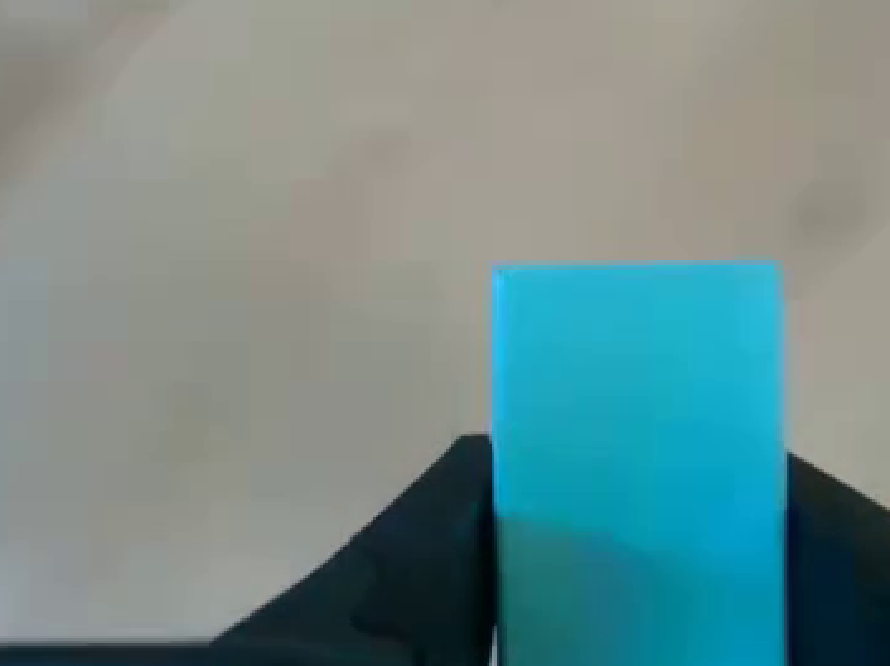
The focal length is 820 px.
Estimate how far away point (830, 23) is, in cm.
19.3
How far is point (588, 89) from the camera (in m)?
0.17
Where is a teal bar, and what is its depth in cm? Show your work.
Location: (636, 346)
Opposite edges: (499, 537), (783, 533)
Span in the image = √((783 − 499)² + (537 − 533)²) = 284 px
Real span ≈ 2.9 cm
Distance = focal length × real span ÷ span in the image = 820 × 2.9 ÷ 284 = 8.4 cm
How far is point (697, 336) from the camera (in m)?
0.08
